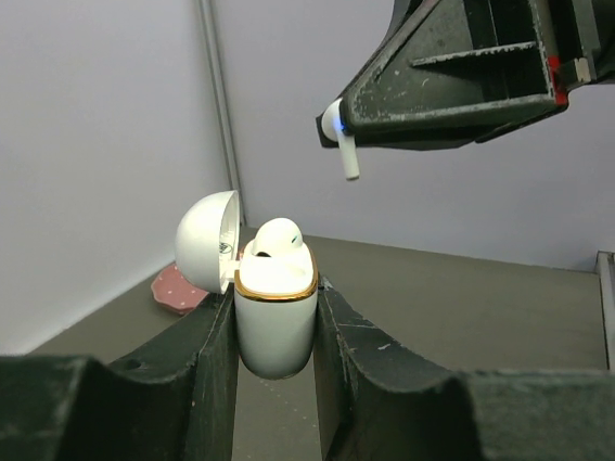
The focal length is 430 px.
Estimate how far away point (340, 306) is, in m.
0.112
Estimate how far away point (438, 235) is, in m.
0.809
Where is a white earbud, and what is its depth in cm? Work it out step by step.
Position in the image: (331, 125)
Endpoints: (329, 107), (353, 179)
Size in the image = √((353 - 329)² + (179 - 107)²) = 76 px
Physical size ≈ 2.9 cm
Distance = focal length × physical size / size in the image = 430 × 2.9 / 76 = 16.4 cm
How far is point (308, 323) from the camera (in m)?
0.111
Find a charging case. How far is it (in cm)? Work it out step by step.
Position in the image: (273, 279)
Endpoints: (203, 199), (311, 353)
Size in the image = √((311 - 203)² + (353 - 199)²) = 188 px
Physical size ≈ 5.2 cm
Distance = focal length × physical size / size in the image = 430 × 5.2 / 188 = 11.9 cm
